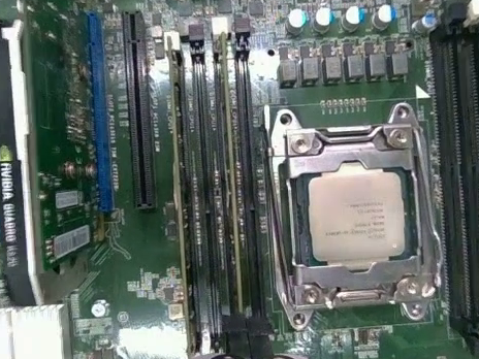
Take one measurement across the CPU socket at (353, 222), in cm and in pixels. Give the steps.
True size: about 8.3 cm
Edge pixels: (346, 127), (360, 304)
Size in the image = sqrt((360 - 346)^2 + (304 - 127)^2) = 178 px
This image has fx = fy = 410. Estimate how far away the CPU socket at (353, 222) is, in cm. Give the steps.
Depth = focal length * true size / size in the image = 410 * 8.3 / 178 = 19.1 cm
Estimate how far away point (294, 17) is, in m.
0.186
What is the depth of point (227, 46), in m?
0.189
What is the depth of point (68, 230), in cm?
14.4
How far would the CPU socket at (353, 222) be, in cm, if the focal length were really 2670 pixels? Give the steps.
Depth = focal length * true size / size in the image = 2670 * 8.3 / 178 = 124.5 cm
